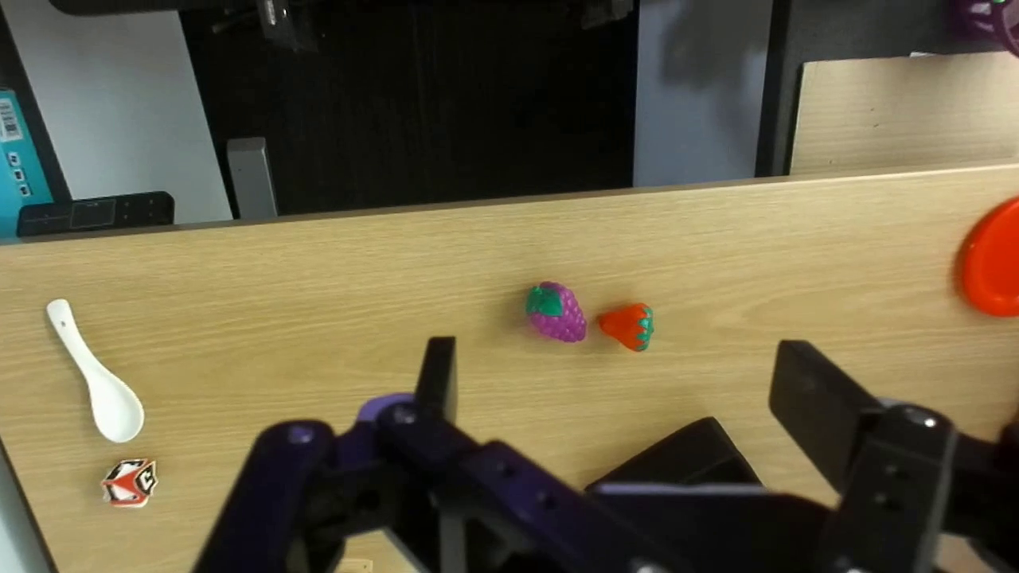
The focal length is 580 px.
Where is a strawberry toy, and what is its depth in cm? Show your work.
Position in the image: (629, 326)
Opposite edges: (600, 330), (653, 326)
Span in pixels = sqrt((653 - 600)^2 + (330 - 326)^2) = 53 px
True span ≈ 5.1 cm
Distance = focal length * true span / span in pixels = 580 * 5.1 / 53 = 55.8 cm
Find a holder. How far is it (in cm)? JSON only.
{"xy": [685, 455], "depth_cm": 61.7}
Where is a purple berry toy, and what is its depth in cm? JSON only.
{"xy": [559, 315], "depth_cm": 52.8}
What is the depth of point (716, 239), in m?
0.567
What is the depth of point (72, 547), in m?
0.606
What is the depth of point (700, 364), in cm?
61.7
